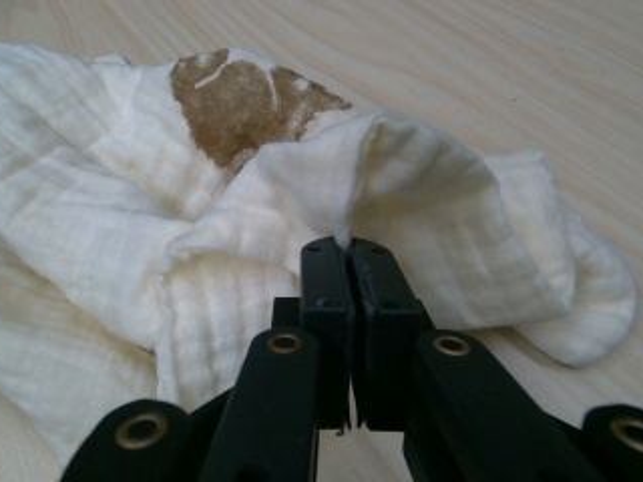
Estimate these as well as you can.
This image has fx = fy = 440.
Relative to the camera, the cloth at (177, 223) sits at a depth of 107 mm.
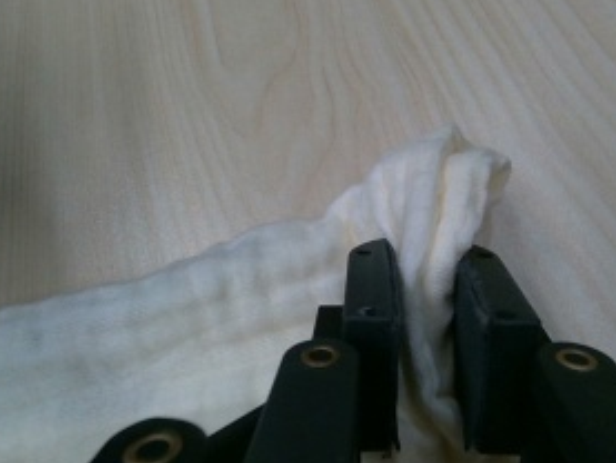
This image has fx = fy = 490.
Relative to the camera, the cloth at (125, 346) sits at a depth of 102 mm.
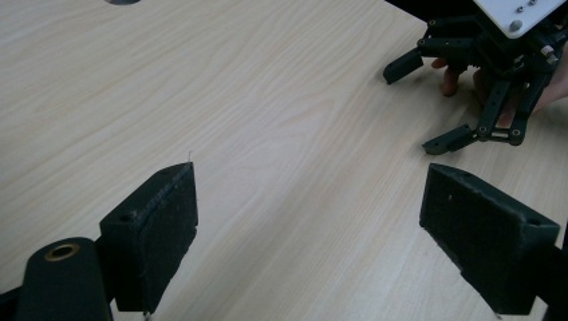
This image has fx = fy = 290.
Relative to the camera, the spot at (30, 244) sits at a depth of 195 mm.
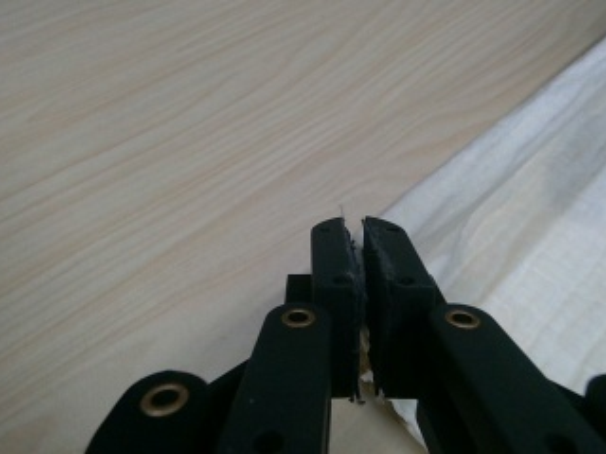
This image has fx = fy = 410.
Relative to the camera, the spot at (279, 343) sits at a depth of 68 mm.
